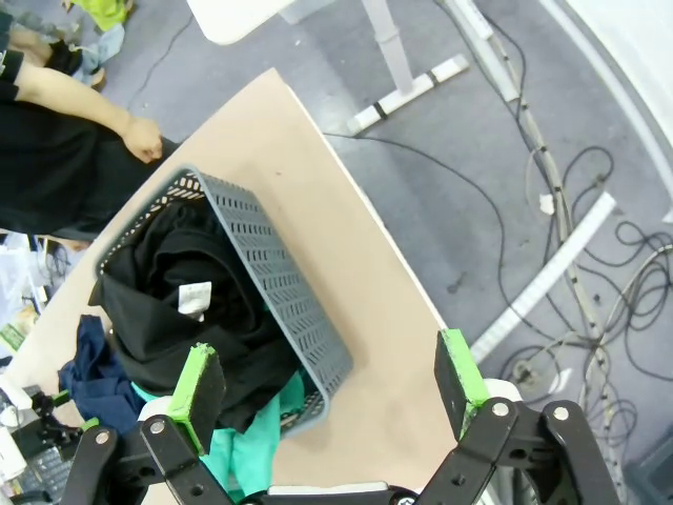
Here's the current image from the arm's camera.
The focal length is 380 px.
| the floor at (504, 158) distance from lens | 1192 mm |
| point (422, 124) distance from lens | 1272 mm |
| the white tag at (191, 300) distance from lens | 364 mm |
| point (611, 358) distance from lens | 1079 mm |
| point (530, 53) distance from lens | 1134 mm |
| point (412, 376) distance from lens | 440 mm |
